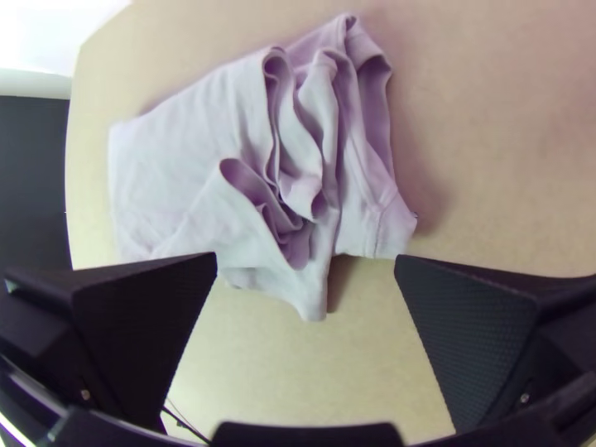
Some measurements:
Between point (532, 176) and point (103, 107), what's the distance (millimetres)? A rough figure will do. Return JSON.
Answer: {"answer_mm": 563}
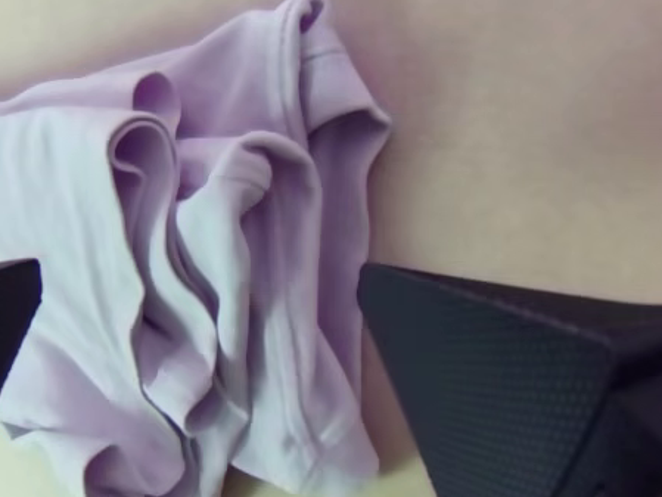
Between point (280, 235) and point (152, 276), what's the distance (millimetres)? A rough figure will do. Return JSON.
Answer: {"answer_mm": 44}
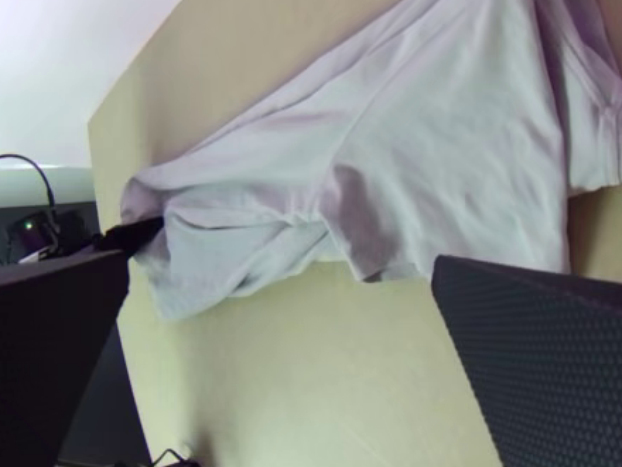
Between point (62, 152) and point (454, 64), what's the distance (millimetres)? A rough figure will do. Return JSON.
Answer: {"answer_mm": 1096}
